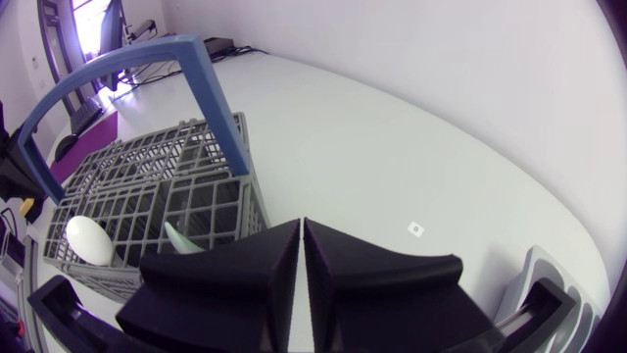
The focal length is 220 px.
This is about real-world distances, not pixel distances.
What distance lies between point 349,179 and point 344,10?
397 millimetres

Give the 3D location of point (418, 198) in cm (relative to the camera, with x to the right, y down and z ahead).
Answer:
(14.7, 4.3, 25.8)

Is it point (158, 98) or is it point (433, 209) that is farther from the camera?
point (158, 98)

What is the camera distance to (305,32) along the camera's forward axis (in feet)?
1.790

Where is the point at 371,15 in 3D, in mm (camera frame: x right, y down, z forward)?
(142, -316, 377)

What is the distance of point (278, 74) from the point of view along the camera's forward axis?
1.847 ft

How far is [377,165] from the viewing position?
0.997ft

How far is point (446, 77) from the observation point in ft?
1.112

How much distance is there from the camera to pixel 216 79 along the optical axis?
9.8cm

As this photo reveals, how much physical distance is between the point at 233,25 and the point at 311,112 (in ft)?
2.276

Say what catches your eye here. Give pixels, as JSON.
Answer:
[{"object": "pale green handle", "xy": [178, 235]}]

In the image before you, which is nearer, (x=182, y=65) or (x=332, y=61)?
(x=182, y=65)

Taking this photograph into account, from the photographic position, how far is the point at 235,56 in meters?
0.749

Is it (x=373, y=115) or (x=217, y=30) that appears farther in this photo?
(x=217, y=30)

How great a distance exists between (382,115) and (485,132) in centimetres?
21.9

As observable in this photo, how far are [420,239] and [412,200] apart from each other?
5.6 cm

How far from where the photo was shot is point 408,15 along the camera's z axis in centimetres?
32.1

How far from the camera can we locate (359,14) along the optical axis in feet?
1.305
